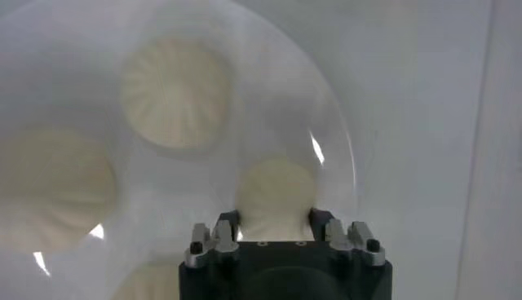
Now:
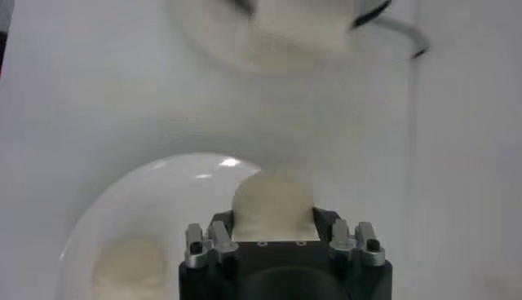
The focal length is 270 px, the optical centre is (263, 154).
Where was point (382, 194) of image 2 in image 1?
[447, 100]
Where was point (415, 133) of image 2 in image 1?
[499, 15]
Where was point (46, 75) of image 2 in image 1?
out of view
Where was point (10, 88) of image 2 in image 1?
out of view
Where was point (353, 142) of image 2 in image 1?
[412, 16]
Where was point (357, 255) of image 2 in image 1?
on the gripper
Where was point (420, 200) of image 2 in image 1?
[494, 115]
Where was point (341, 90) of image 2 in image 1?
out of view
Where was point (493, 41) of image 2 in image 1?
out of view
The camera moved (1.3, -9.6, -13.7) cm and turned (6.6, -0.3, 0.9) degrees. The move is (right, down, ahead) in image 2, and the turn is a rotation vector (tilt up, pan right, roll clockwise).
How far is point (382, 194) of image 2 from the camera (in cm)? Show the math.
Match in image 1: (447, 100)
Lens distortion: small
Corrected for the turn = (447, 100) rotated by (-6.6, 0.3, -0.9) degrees = (445, 129)
Parallax in y = 129 - 194 = -65 px
Pixels from centre = 129 - 154 = -25 px
Depth = (focal length × move down - pixels from centre × move ahead) / parallax = (270 × (-9.6) - (-25) × (-13.7)) / (-65) = (-2592 - 342.5) / (-65) = -2934.5 / (-65) = 45.1 cm
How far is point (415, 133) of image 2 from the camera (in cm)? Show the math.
Match in image 1: (499, 15)
Lens distortion: small
Corrected for the turn = (499, 15) rotated by (-6.6, 0.3, -0.9) degrees = (488, 48)
Parallax in y = 48 - 133 = -85 px
Pixels from centre = 48 - 154 = -106 px
Depth = (focal length × move down - pixels from centre × move ahead) / parallax = (270 × (-9.6) - (-106) × (-13.7)) / (-85) = (-2592 - 1452.2) / (-85) = -4044.2 / (-85) = 47.6 cm
